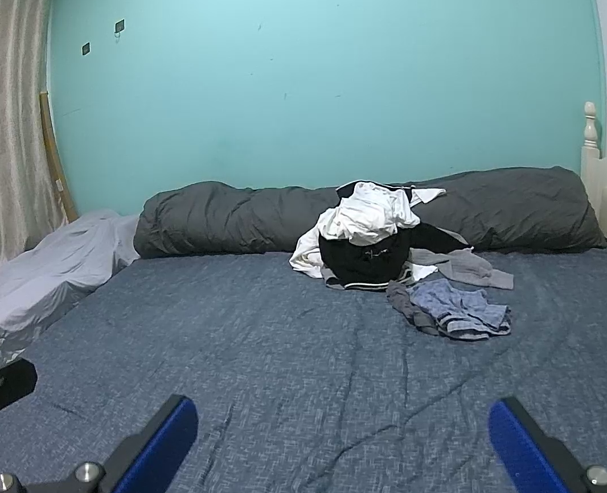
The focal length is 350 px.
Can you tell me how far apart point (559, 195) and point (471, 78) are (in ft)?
1.939

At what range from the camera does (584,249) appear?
3.227 ft

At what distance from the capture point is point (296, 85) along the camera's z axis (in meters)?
1.402

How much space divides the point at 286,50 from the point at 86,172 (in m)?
1.348

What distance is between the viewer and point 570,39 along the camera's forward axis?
985mm

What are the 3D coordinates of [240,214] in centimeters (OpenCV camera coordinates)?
(-24.3, -12.7, 133.6)

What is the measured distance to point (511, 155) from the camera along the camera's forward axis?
1.266 meters

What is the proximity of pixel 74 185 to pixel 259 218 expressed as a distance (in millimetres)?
1433

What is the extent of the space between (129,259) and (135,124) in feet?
2.455

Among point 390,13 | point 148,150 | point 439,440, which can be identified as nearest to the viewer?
point 439,440

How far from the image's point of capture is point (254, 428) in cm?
53.2

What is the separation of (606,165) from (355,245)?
104.9cm

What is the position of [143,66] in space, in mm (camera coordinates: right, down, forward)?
(-839, -952, 1506)

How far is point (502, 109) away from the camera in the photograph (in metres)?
1.211

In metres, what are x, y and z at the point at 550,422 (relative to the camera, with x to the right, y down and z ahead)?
(0.411, 0.285, 0.422)

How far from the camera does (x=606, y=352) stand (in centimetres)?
52.8

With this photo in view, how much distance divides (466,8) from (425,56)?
30.6cm

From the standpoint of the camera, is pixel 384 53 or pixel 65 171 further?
pixel 65 171

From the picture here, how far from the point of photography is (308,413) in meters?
0.552

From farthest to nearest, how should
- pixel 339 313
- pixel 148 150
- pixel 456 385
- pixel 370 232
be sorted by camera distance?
pixel 148 150, pixel 370 232, pixel 339 313, pixel 456 385

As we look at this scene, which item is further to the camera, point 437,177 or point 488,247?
point 437,177

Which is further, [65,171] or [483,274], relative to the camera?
[65,171]

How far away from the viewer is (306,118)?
144.3cm
